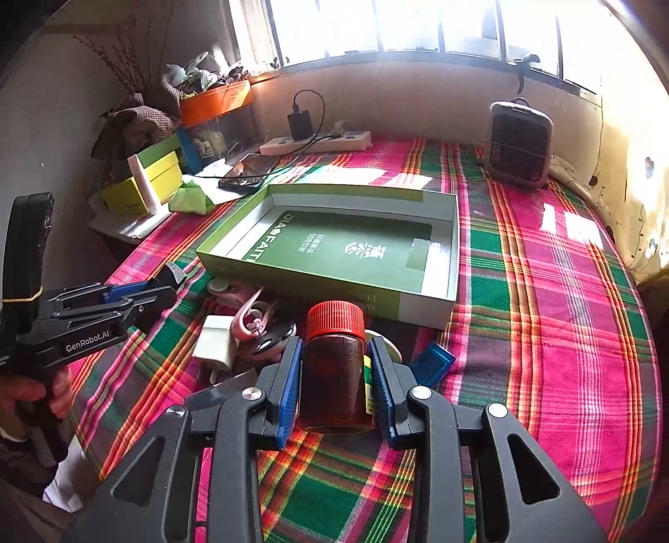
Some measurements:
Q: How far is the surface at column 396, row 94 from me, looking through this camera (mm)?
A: 463 millimeters
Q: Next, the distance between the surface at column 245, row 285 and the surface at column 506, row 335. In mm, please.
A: 221 millimeters
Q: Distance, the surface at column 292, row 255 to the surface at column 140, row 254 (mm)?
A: 292 millimeters
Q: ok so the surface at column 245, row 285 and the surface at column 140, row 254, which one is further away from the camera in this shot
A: The surface at column 140, row 254
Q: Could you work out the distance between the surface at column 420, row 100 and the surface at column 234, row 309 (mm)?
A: 565 millimeters
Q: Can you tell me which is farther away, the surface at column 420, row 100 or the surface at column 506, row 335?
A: The surface at column 420, row 100
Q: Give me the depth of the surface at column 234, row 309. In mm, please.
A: 221 millimeters
